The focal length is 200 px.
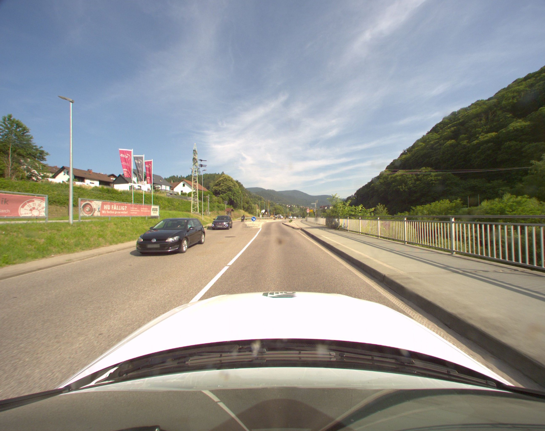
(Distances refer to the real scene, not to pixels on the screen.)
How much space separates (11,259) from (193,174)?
34.4 m

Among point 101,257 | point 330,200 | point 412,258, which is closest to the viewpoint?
point 412,258

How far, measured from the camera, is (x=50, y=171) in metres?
35.8

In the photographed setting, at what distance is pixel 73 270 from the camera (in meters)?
5.82

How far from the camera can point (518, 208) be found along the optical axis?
2830cm

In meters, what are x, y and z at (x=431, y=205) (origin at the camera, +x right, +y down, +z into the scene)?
(40.14, -2.13, 52.87)

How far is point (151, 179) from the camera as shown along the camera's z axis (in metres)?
27.7

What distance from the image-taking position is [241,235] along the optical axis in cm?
1529

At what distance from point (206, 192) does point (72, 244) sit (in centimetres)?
7320

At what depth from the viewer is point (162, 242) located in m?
7.69

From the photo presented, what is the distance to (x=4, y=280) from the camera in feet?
16.5

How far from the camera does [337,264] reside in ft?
20.7

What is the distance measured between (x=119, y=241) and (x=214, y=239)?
16.3ft

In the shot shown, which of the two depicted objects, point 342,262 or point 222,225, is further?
point 222,225

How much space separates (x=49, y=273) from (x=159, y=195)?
5900 cm

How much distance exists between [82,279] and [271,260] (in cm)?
499

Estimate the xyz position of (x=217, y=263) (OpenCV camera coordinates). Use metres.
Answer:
(-1.89, 1.54, 6.49)

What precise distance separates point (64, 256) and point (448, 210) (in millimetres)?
64985

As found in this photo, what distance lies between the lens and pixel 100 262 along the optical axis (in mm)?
6940

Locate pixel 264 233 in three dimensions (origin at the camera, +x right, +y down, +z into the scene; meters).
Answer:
(-0.97, 1.61, 17.19)

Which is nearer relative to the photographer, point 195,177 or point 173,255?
point 173,255

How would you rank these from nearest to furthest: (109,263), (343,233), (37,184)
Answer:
(109,263) → (343,233) → (37,184)

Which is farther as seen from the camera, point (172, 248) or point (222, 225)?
point (222, 225)
